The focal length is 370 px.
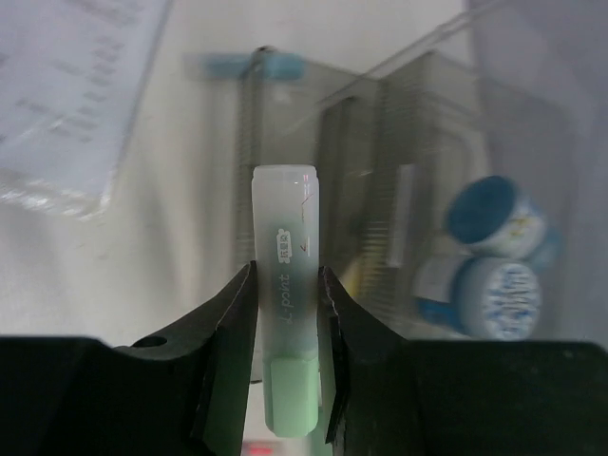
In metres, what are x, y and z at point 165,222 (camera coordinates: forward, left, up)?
(0.334, 0.125, 0.010)

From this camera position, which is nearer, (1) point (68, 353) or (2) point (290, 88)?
(1) point (68, 353)

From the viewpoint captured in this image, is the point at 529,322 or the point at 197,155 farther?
the point at 197,155

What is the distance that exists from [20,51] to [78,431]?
0.36 metres

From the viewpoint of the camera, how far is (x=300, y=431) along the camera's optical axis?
156 mm

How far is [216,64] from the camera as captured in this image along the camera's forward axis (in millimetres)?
351

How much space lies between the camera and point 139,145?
1.058 feet

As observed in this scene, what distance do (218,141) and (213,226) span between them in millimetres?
82

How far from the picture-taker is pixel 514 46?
0.46 m

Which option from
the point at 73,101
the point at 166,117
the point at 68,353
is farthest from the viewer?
the point at 166,117

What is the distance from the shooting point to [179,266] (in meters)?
0.34

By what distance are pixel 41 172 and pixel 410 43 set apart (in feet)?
1.39

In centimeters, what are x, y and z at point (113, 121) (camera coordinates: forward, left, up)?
(31.2, 16.1, 9.5)

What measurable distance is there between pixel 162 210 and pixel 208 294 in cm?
8.9

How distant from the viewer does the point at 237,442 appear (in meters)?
0.10

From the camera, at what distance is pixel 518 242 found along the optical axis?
28.7 cm

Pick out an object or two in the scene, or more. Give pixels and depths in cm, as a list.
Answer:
- pale green highlighter (286,313): 13.9 cm

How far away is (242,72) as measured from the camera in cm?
36.2
